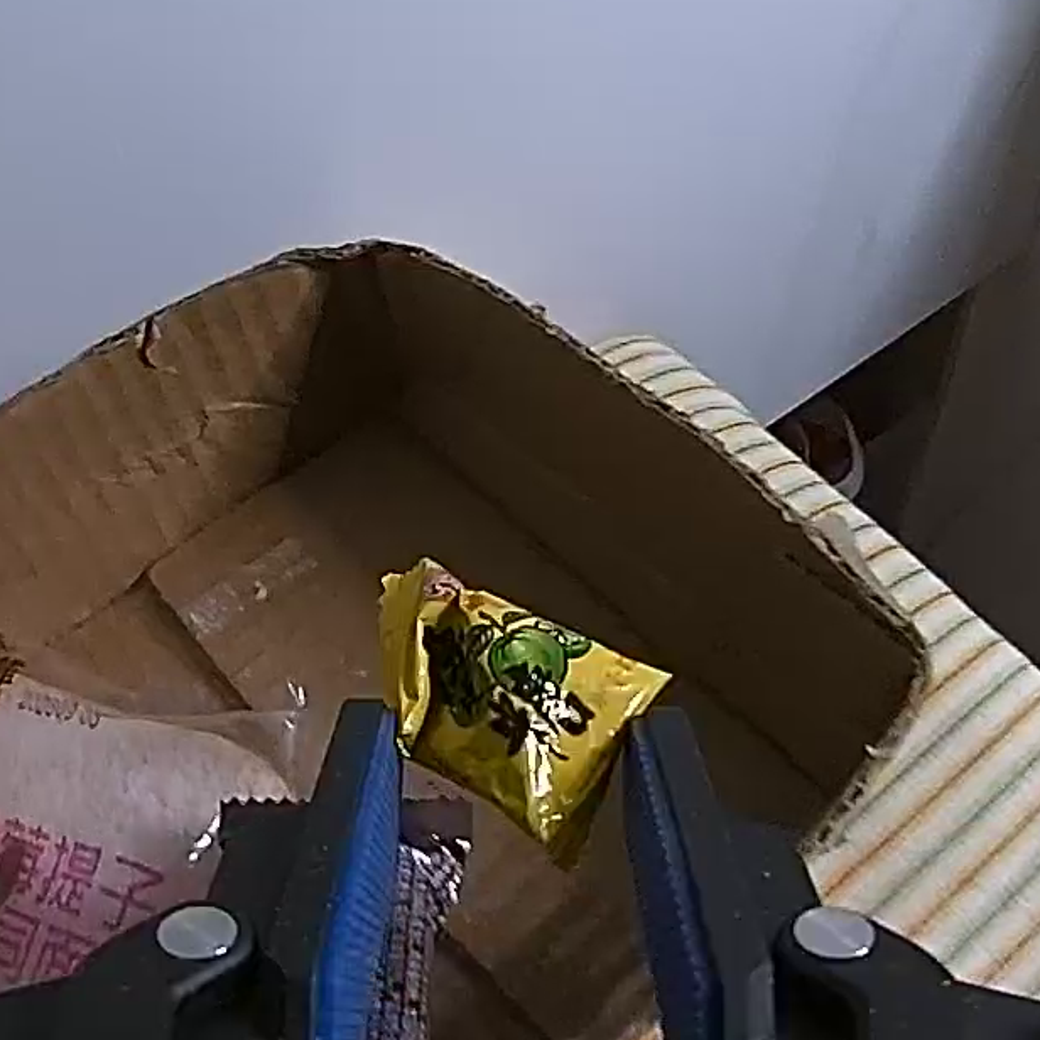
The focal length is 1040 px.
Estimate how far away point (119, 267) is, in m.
0.209
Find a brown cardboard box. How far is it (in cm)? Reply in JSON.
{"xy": [189, 456], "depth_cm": 23.9}
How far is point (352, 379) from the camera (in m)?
0.256
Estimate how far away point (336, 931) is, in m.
0.077
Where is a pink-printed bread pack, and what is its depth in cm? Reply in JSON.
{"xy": [53, 845], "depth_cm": 15.8}
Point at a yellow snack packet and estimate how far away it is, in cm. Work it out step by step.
Pixel: (519, 699)
Endpoints: (378, 646), (611, 769)
Size in the image = √((611 - 378)² + (769 - 646)²) = 263 px
Actual size ≈ 3.1 cm
Distance from the camera = focal length × actual size / size in the image = 1040 × 3.1 / 263 = 12.3 cm
